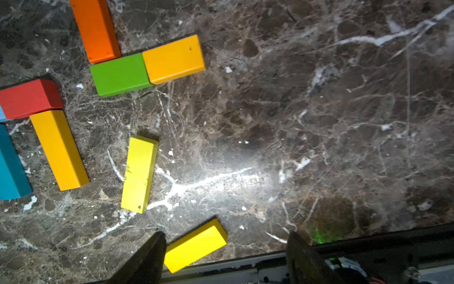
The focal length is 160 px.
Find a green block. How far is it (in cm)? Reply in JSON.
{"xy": [120, 76], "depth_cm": 17.1}
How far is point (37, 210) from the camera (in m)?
0.228
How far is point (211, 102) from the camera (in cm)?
18.5
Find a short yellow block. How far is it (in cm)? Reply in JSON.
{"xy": [207, 239], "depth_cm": 20.4}
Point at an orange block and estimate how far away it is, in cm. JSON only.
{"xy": [90, 11], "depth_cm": 16.0}
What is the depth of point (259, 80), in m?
0.177
